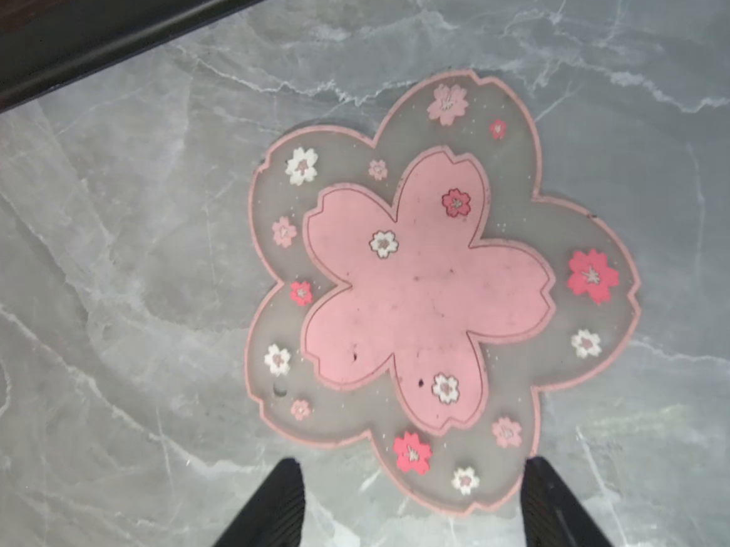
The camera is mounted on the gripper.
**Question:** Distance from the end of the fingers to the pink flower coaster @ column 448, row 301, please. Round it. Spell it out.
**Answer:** eight centimetres

